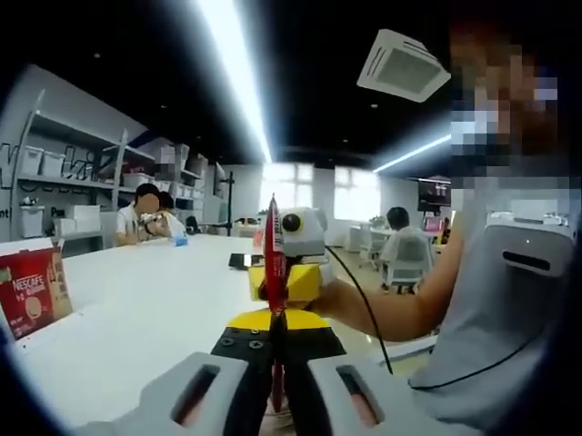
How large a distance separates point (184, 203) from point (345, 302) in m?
3.985

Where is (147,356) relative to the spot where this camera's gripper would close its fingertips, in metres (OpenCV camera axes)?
(-0.244, 0.193, 0.083)

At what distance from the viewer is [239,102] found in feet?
8.122

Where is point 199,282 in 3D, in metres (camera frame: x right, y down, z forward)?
(-0.311, 0.227, 0.618)

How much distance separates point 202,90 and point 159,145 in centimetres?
161.5

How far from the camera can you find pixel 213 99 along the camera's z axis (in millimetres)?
2311

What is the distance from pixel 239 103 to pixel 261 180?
8.407 feet

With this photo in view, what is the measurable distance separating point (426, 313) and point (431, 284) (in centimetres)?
5.2

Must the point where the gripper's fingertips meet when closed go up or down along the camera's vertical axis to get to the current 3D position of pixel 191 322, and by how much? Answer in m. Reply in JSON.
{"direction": "down", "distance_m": 0.190}

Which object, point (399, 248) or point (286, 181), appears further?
point (286, 181)

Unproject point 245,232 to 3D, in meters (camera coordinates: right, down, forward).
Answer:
(-0.706, 0.212, 3.347)

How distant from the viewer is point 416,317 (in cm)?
24.2

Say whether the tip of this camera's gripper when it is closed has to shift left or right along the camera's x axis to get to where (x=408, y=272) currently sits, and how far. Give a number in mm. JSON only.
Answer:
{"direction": "right", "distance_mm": 1152}

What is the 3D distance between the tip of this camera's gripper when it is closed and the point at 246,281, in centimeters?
61.7

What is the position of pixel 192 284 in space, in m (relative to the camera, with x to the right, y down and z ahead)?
(-0.328, 0.227, 0.591)

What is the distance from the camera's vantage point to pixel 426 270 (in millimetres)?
1338

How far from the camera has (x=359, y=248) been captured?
178.89 inches

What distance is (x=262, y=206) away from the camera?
4909 mm

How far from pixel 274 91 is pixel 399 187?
4.408 m

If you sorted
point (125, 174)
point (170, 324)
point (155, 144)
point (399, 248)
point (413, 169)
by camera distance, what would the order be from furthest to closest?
point (413, 169), point (155, 144), point (125, 174), point (399, 248), point (170, 324)

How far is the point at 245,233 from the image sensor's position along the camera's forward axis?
131.79 inches

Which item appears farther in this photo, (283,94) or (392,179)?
(392,179)

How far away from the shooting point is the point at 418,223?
4.679 meters

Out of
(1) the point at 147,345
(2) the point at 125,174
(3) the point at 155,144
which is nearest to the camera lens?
(1) the point at 147,345

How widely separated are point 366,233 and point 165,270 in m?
4.350

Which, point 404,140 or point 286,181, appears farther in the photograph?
point 286,181

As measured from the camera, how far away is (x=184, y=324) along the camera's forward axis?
348mm
